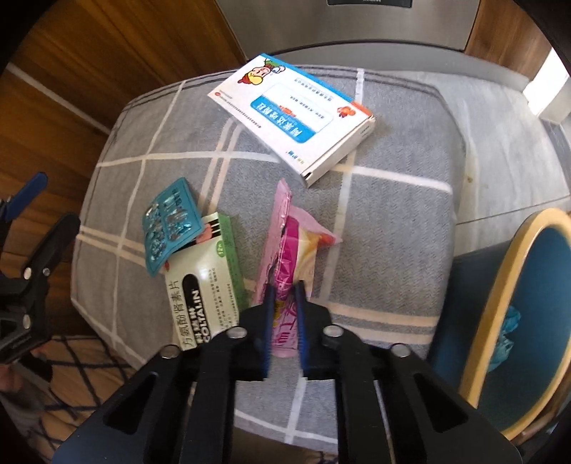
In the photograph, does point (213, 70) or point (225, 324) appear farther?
point (213, 70)

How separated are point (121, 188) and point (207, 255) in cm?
19.5

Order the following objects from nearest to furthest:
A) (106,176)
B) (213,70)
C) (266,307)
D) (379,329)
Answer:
(266,307)
(379,329)
(106,176)
(213,70)

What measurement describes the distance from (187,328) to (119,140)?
1.061 feet

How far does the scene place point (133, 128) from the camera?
25.7 centimetres

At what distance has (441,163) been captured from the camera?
153 mm

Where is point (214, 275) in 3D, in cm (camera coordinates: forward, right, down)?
(16.7, -5.7, 3.1)

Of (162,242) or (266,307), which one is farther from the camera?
(162,242)

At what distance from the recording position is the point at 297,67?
0.202 meters

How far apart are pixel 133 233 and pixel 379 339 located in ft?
0.918

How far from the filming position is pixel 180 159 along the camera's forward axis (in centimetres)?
21.9

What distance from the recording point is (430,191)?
6.02 inches

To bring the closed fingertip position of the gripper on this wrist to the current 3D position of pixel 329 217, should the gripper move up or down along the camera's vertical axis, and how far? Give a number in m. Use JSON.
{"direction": "up", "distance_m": 0.051}

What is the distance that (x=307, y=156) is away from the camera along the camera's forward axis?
0.505 ft

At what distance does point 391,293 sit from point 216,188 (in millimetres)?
180

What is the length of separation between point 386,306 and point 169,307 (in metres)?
0.201

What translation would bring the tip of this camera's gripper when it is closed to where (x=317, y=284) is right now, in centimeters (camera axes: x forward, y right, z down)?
(3.6, 2.3, 0.1)

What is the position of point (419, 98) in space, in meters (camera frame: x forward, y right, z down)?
(0.165, 0.140, -0.144)

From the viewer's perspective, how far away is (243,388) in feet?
0.532

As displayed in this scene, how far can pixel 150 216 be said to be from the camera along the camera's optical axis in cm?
19.9

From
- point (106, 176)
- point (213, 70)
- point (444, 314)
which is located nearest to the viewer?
point (444, 314)

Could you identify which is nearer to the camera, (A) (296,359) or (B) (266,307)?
(B) (266,307)

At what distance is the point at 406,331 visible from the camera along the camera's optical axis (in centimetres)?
14.1

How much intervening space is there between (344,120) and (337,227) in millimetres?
86

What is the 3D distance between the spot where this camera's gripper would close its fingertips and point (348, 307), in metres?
0.057

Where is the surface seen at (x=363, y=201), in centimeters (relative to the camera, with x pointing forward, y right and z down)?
(16.6, 6.1, -2.8)

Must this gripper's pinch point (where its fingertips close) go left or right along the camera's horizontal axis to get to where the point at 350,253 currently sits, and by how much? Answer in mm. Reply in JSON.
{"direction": "right", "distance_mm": 48}
